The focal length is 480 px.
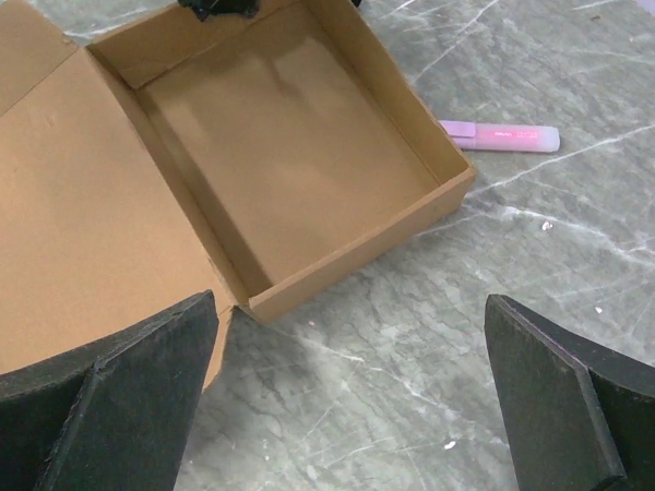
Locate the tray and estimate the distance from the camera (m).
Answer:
(292, 141), 0.410 m

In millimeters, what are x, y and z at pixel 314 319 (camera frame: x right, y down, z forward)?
(-9, 55, 356)

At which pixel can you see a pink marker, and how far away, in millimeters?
(502, 136), 389 millimeters

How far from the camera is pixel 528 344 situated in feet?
0.343

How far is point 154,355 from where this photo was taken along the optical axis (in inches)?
4.37

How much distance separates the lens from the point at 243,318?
1.180 feet

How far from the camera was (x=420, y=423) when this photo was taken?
324 millimetres

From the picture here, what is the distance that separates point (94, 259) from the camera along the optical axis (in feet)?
1.134

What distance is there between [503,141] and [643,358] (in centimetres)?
20.1

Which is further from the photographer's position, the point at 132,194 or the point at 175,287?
the point at 132,194

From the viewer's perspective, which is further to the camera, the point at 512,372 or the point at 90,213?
the point at 90,213

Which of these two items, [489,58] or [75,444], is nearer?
[75,444]

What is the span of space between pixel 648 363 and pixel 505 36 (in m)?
0.321

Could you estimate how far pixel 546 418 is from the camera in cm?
9.5

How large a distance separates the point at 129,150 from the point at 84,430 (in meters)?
0.306

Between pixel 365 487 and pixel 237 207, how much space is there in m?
0.229

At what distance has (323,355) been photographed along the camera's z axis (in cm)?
34.5

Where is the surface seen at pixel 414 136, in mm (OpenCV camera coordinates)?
(72, -90, 387)

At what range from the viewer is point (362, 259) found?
1.128 feet
